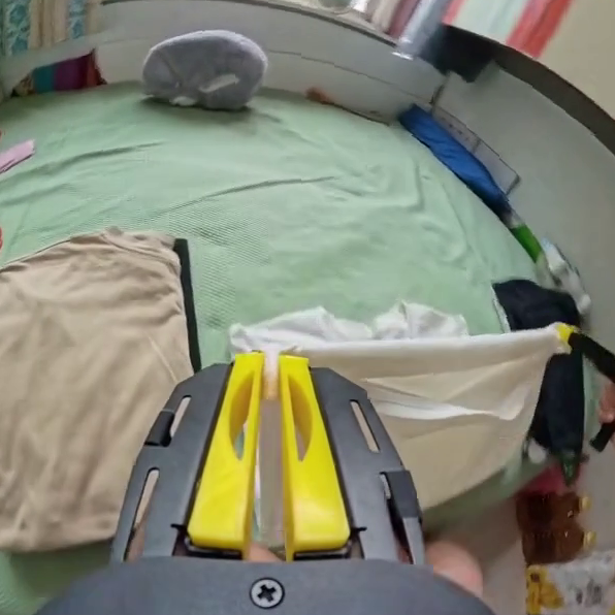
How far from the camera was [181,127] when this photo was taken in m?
0.841

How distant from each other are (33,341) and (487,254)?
1.201 meters

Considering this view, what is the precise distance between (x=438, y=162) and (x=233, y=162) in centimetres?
116.6

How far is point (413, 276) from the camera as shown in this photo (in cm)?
68.0

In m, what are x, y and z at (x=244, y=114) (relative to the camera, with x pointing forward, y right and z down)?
(1.058, -0.230, -0.808)

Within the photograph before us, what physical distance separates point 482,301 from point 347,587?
843 millimetres

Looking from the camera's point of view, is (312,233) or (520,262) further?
(520,262)

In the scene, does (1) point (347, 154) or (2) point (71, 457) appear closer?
(2) point (71, 457)

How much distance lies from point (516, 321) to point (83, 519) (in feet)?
3.010

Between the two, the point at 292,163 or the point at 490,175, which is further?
the point at 490,175

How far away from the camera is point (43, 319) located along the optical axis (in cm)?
25.4

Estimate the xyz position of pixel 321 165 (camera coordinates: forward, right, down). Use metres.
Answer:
(0.908, 0.053, -0.464)

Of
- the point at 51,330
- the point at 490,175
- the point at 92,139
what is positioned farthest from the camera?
the point at 490,175

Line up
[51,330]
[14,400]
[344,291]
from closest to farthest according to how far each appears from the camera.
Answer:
[14,400] → [51,330] → [344,291]

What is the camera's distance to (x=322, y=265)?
1.952 ft

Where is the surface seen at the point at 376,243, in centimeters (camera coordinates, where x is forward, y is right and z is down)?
(70.5, 16.8, -16.0)

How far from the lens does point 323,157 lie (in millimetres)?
960

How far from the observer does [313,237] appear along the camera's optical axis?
63.7 cm

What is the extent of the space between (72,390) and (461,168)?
1771mm

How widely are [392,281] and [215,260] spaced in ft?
1.240

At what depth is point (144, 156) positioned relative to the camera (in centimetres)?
67.9

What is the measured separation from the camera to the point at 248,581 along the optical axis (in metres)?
0.038

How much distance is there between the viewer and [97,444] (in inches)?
9.13
